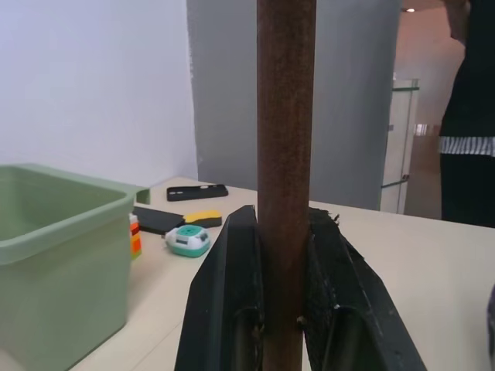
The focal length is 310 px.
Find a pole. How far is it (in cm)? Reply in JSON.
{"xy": [286, 21], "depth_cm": 6.1}
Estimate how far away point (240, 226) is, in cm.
7.6
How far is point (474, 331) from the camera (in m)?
0.30
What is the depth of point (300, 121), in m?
0.07
